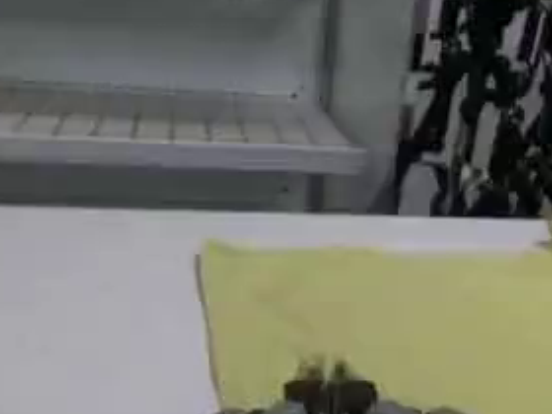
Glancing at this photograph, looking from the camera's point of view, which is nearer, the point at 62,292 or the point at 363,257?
the point at 62,292

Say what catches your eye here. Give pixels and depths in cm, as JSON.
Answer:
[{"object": "T-shirt", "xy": [545, 334], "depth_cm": 40.0}]

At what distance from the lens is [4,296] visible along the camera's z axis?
1.286ft

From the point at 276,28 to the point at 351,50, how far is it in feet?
0.74

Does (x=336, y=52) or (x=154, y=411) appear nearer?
(x=154, y=411)

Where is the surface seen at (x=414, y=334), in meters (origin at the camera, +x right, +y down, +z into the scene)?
(0.083, 0.076, 0.386)

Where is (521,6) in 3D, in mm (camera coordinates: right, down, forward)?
(398, -324, 1056)

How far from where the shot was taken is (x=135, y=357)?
344mm

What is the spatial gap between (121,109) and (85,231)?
67.7 cm

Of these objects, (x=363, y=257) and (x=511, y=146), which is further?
(x=511, y=146)

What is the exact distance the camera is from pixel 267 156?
979mm

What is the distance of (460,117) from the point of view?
1.16 metres

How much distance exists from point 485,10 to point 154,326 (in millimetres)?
966

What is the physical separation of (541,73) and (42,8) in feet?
3.04

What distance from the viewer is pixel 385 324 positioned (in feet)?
1.29

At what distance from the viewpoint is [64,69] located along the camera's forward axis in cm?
125.2

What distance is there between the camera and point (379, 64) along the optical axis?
994 millimetres

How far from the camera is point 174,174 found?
1.32m
